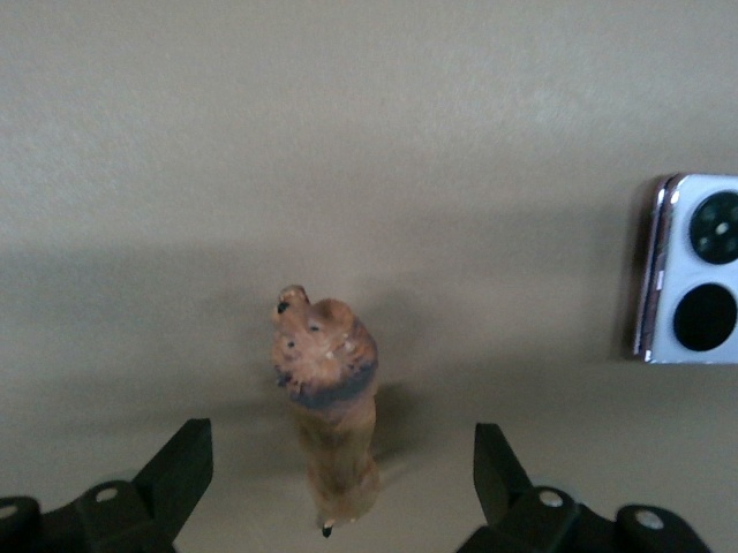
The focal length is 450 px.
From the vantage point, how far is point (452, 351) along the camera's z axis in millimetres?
205

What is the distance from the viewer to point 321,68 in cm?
17.8

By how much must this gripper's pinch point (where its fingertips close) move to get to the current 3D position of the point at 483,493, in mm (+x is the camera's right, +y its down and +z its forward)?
(45, 3, -27)

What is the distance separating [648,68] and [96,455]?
0.968 feet

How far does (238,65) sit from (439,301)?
0.13 meters

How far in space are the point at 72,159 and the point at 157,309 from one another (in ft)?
0.22

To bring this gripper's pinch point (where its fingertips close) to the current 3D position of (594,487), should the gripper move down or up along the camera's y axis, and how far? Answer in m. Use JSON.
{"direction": "down", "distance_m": 0.043}

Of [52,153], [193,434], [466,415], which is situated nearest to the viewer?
[193,434]

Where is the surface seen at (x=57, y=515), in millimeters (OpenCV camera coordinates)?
(-74, 55, 104)

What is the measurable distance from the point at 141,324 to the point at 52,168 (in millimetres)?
70

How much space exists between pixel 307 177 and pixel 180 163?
0.05 meters

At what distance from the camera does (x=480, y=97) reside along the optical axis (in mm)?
186

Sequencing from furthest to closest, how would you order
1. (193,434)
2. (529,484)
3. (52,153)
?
(52,153) > (193,434) > (529,484)

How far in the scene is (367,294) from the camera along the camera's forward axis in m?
0.20

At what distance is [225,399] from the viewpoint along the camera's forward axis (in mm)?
198

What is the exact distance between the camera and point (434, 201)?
0.629 feet

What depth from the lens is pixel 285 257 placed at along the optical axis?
0.19m

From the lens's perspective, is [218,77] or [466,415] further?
[466,415]

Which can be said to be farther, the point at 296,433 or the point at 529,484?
the point at 296,433

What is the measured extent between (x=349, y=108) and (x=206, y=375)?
12.9 cm

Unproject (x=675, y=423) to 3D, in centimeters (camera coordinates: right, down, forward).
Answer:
(15.3, 7.2, 22.3)

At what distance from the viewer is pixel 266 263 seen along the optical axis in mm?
189

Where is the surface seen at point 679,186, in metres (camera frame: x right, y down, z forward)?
(0.128, -0.040, 0.185)

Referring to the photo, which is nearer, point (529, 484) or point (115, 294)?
point (529, 484)

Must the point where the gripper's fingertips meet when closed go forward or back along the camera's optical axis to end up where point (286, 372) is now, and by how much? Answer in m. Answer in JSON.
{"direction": "back", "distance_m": 0.033}

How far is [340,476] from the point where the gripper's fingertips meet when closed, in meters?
0.01

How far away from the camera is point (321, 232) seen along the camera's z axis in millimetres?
189
